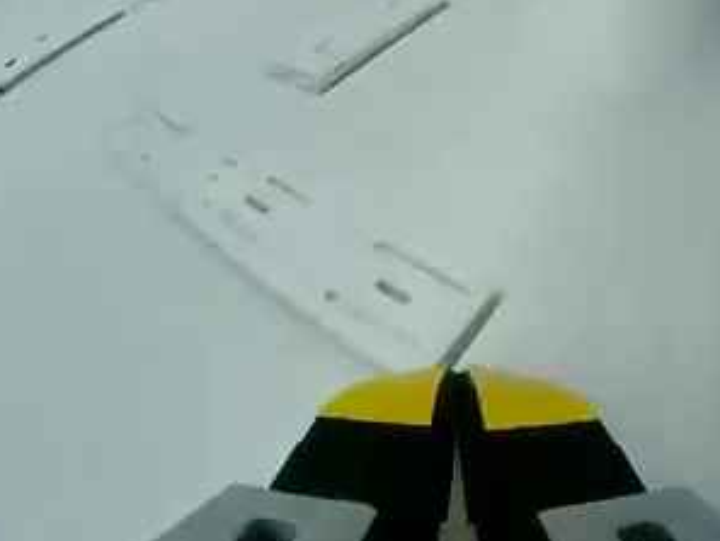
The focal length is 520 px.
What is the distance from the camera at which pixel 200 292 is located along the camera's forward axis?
0.622 feet

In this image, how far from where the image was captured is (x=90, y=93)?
300mm

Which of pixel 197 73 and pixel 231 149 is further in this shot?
pixel 197 73

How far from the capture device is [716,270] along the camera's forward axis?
147mm

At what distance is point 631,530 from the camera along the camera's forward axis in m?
0.06

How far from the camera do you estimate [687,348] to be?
5.32 inches

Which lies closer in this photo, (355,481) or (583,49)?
(355,481)

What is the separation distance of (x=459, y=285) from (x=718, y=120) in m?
0.15

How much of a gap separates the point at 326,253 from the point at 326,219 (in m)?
0.02

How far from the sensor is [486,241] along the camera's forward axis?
17.7cm

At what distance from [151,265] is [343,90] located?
128mm

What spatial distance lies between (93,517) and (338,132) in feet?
0.62

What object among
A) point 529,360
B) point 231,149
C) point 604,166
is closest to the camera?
point 529,360

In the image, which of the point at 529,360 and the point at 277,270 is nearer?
the point at 529,360

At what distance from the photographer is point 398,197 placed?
196mm

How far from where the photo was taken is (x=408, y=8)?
28.6cm

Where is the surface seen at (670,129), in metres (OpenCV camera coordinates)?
(0.137, -0.058, 0.190)

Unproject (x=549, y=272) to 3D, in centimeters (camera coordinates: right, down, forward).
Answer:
(6.3, 0.2, 16.4)

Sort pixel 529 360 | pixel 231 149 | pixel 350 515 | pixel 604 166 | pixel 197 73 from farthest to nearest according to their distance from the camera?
1. pixel 197 73
2. pixel 231 149
3. pixel 604 166
4. pixel 529 360
5. pixel 350 515

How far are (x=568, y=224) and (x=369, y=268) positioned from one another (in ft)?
0.24

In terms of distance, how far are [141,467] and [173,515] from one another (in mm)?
21

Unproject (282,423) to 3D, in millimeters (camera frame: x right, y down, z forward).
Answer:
(-25, 48, 155)

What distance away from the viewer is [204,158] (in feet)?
0.76
